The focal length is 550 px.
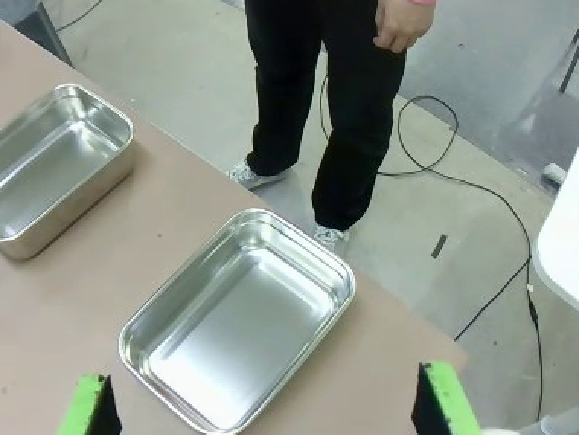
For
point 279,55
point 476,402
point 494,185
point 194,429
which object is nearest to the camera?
point 194,429

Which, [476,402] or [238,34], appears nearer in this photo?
[476,402]

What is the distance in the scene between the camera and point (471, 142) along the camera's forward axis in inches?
70.67

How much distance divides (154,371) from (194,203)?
6.91 inches

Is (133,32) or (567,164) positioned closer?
(567,164)

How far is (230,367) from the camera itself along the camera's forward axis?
18.22 inches

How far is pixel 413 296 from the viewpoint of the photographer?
1492 mm

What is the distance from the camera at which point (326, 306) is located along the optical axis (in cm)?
49.1

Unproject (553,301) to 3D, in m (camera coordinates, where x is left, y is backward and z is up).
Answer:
(-0.797, -1.507, -0.244)

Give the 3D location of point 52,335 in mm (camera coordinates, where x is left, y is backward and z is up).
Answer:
(215, -462, -108)

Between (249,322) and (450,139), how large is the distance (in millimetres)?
1477

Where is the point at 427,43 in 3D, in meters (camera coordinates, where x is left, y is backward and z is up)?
(-0.557, -2.072, 0.688)

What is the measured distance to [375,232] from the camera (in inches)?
62.72

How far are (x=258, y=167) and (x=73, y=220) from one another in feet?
3.554

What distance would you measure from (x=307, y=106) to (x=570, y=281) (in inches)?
38.59

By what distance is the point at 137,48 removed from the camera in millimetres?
1994

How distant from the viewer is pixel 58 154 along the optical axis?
0.565 metres

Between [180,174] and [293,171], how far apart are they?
1.126 meters

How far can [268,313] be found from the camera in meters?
0.492

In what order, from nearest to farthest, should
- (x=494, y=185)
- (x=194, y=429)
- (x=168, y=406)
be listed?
(x=168, y=406)
(x=194, y=429)
(x=494, y=185)

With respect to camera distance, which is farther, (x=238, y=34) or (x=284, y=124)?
(x=238, y=34)

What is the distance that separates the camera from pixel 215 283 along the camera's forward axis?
49.2 centimetres

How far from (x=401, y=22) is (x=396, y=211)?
0.870 meters
